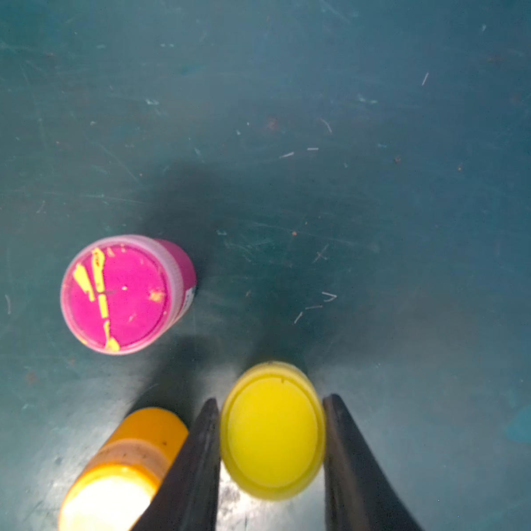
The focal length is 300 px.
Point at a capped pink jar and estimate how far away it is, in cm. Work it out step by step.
Location: (121, 294)
Edge pixels: (89, 245), (162, 333)
Size in the image = √((162 − 89)² + (333 − 245)²) = 114 px
Physical size ≈ 3.3 cm
Depth = focal length × physical size ÷ size in the image = 300 × 3.3 ÷ 114 = 8.7 cm
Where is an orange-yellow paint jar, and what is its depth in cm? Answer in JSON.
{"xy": [127, 459], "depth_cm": 9.3}
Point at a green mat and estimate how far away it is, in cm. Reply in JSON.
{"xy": [439, 184], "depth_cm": 13.0}
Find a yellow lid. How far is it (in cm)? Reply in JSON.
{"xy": [271, 430], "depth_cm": 8.8}
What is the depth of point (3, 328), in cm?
12.2
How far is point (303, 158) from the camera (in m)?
0.128
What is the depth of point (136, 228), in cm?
12.4
